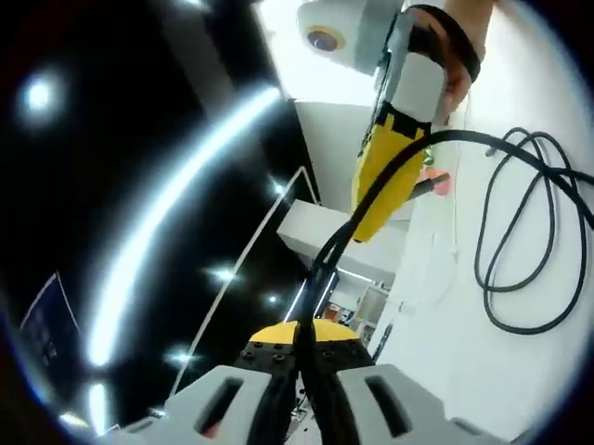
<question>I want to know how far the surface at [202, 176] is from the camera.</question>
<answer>2.07 m</answer>
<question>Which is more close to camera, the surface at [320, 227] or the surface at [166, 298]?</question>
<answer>the surface at [166, 298]</answer>
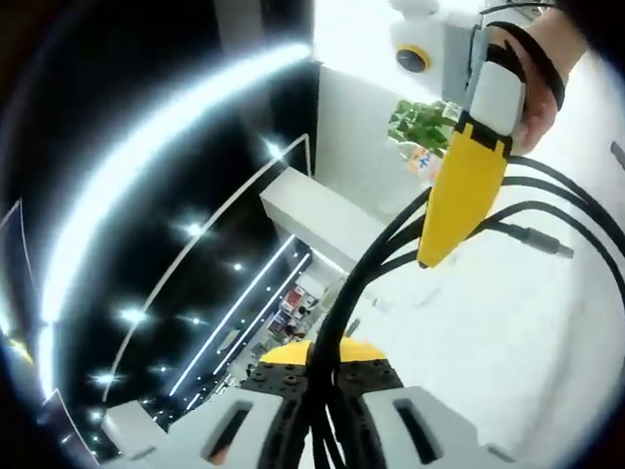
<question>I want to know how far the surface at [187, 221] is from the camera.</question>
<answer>2.50 m</answer>
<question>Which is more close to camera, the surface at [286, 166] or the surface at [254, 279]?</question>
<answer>the surface at [286, 166]</answer>
